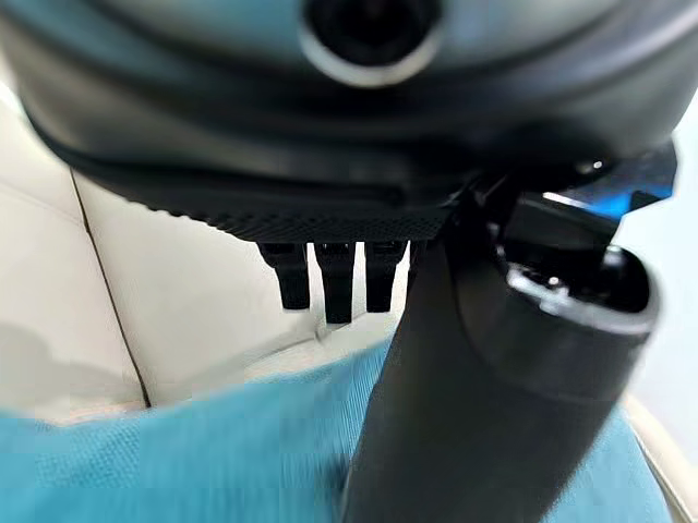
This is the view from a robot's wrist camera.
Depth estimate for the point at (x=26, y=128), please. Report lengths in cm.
32 centimetres
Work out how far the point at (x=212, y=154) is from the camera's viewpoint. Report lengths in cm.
6 centimetres
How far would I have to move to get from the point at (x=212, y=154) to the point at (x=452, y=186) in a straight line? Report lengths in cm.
4 centimetres
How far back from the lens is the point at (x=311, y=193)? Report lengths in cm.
6 centimetres
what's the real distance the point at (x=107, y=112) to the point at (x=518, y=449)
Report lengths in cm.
9 centimetres
